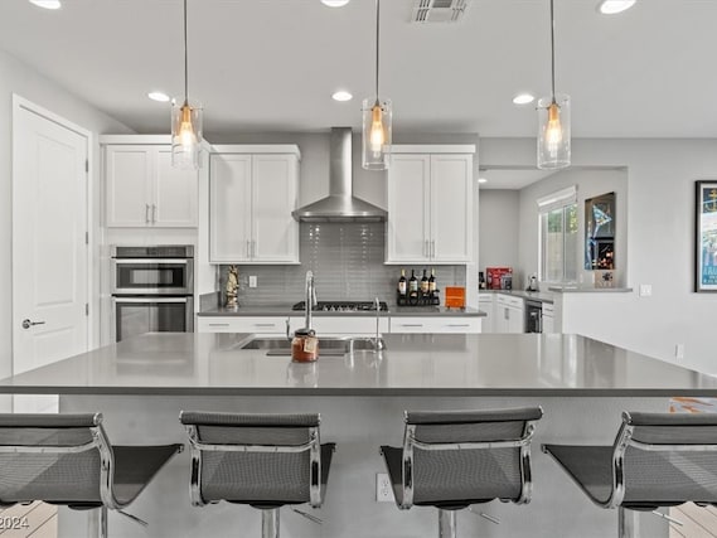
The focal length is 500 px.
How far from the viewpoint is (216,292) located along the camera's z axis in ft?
15.7

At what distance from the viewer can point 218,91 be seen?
3.77m

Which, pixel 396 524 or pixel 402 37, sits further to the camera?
pixel 402 37

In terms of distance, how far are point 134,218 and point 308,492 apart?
3.39m

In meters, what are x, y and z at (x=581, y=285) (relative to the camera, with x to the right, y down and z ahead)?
(2.69, 0.20, 5.99)

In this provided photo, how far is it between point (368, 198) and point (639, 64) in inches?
98.5

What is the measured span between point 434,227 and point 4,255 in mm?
3272

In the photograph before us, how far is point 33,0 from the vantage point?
8.29ft

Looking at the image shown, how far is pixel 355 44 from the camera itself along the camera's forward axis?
298 centimetres

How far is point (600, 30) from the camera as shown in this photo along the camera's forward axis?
281 centimetres

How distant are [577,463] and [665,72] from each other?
3006 mm

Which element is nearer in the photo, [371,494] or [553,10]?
[371,494]

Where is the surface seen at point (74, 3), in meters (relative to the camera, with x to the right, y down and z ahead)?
(-1.45, -1.36, 2.55)

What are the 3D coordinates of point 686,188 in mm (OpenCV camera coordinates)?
(3392, -835, 5132)

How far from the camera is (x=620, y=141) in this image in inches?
201

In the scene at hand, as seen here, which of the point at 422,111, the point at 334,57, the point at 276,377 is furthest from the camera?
the point at 422,111

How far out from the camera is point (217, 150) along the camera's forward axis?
452cm

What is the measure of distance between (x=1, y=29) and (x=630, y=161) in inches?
211

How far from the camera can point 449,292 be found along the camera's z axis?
15.5ft

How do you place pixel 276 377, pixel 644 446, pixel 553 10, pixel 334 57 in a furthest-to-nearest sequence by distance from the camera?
pixel 334 57 → pixel 553 10 → pixel 276 377 → pixel 644 446

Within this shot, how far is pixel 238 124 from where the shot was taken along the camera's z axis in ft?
15.2

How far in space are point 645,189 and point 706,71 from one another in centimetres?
190

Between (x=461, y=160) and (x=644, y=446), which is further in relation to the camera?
(x=461, y=160)
